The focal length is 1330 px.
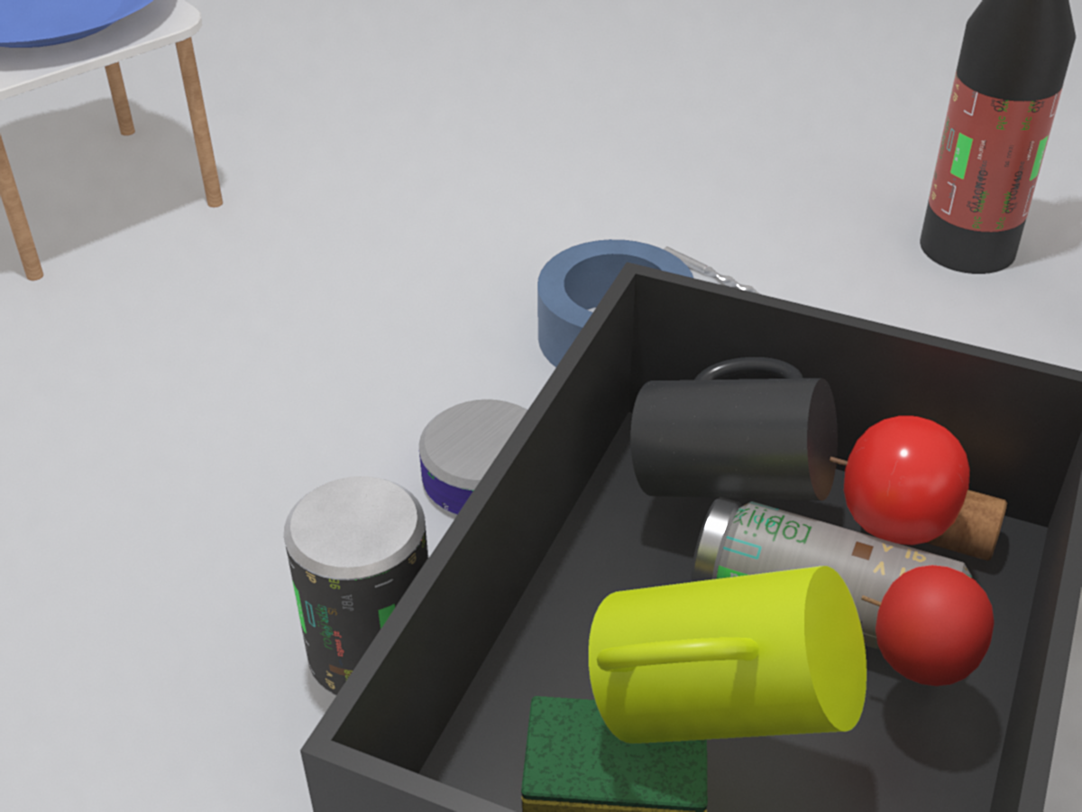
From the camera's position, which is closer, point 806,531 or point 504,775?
point 504,775

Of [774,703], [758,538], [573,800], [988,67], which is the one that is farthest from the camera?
[988,67]

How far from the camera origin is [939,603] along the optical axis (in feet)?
2.17

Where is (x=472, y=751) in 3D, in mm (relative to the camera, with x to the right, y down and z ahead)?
(-37, 185, 715)

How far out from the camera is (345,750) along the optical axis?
0.58 m

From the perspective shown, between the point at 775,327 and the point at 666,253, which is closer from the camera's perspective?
the point at 775,327

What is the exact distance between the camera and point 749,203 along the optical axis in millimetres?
1126

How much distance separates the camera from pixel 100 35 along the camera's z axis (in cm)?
100.2

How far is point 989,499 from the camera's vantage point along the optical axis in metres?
0.80

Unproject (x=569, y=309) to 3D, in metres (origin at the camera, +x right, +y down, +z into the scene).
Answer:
(0.020, -0.068, 0.936)

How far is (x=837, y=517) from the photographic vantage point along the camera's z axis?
844 millimetres

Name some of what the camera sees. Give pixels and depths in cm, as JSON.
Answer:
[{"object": "mug", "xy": [736, 434], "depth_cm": 75.7}]

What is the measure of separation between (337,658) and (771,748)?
23.8 cm

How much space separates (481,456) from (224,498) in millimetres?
171

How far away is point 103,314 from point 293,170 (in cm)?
23.7

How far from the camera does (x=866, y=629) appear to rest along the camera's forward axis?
73.5cm

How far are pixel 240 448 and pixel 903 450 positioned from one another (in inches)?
17.18

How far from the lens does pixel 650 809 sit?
25.85 inches
